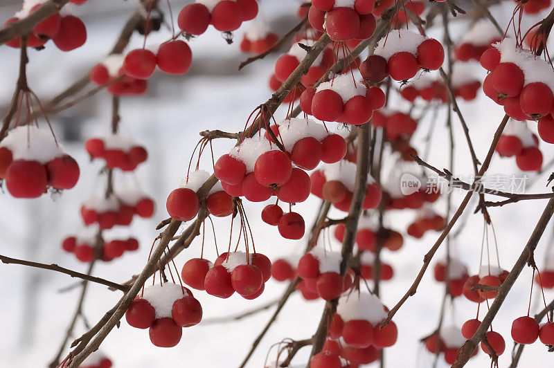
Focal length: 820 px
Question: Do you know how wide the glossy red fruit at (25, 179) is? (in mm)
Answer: 14 millimetres wide.

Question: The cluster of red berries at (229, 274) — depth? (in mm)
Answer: 274 millimetres or so.

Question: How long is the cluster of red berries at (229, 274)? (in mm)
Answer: Around 30 millimetres long.

